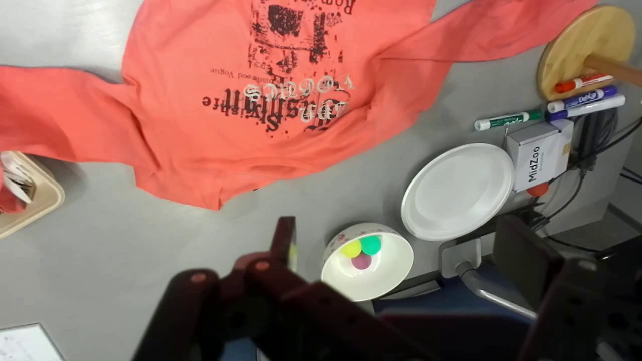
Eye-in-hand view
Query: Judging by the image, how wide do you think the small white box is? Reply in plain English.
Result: To grasp the small white box, the gripper must open about 0.115 m.
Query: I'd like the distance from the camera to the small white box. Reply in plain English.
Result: Seen from the camera, the small white box lies at a depth of 0.669 m.
